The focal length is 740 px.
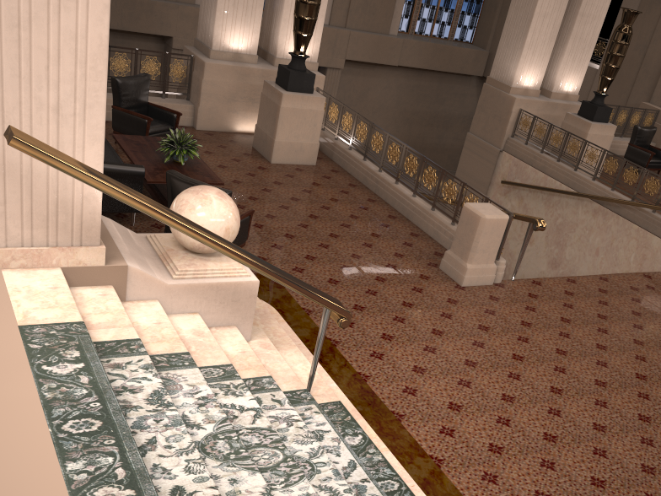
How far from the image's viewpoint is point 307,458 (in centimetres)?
420

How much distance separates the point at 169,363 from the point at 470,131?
11626 mm

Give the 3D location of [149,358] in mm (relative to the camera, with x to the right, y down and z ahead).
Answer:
(-1018, 620, 4173)

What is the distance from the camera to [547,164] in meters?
13.3

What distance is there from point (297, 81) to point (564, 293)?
4.61 meters

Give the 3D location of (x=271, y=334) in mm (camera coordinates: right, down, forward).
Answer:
(-477, 702, 6018)

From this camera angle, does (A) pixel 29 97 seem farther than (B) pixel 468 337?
No

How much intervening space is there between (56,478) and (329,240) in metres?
5.69

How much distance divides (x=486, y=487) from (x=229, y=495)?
2220 mm

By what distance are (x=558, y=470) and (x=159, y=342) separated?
3031mm

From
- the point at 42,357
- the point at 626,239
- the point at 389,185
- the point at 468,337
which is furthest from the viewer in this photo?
the point at 626,239

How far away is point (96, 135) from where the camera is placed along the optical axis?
14.6ft

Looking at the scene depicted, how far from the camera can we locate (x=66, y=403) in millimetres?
3445

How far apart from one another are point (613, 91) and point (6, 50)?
1653cm

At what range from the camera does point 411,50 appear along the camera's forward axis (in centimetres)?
2041

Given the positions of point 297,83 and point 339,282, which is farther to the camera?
point 297,83

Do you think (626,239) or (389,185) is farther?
(626,239)

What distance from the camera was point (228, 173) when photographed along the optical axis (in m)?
9.88

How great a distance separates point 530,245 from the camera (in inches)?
534

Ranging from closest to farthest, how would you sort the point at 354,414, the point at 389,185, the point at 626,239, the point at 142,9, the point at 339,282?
1. the point at 354,414
2. the point at 339,282
3. the point at 389,185
4. the point at 626,239
5. the point at 142,9

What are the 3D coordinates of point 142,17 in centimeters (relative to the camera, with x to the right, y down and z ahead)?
(-404, -489, 1693)

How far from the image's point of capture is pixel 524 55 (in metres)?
13.9

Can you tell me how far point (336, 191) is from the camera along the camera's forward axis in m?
10.1
